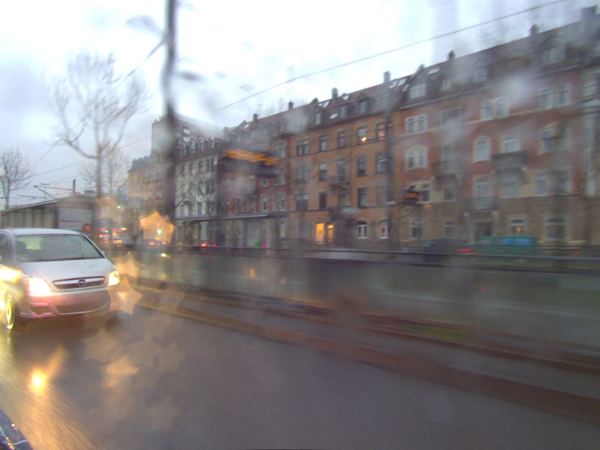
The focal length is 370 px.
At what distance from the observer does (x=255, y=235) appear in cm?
5337

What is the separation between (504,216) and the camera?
33.3 meters

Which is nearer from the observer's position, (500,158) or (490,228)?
(500,158)

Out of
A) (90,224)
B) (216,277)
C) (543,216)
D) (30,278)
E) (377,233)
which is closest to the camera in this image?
(30,278)

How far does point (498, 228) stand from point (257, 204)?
30714mm

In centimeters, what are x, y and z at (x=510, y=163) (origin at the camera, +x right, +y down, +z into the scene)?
(1773, -507, 3232)

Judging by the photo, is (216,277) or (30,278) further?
(216,277)

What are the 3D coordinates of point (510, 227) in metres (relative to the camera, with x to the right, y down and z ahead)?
(18.12, 0.21, 32.97)

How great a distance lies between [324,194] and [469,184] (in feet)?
54.8

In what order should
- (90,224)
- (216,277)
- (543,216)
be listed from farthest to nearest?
(543,216)
(90,224)
(216,277)

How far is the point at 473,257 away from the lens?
16.1m

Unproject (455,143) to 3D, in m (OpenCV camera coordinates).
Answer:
(14.67, -7.53, 36.03)

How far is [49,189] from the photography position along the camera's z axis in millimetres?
42387

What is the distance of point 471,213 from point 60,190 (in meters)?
44.9

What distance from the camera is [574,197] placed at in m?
30.2

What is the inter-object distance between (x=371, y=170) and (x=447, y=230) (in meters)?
10.2

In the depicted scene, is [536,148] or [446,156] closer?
[536,148]

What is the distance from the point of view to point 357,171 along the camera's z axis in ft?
141

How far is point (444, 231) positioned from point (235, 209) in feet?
102

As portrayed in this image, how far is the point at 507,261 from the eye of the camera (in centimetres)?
1523

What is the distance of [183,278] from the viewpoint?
7916mm

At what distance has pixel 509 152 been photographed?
106 feet

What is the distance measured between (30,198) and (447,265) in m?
44.1
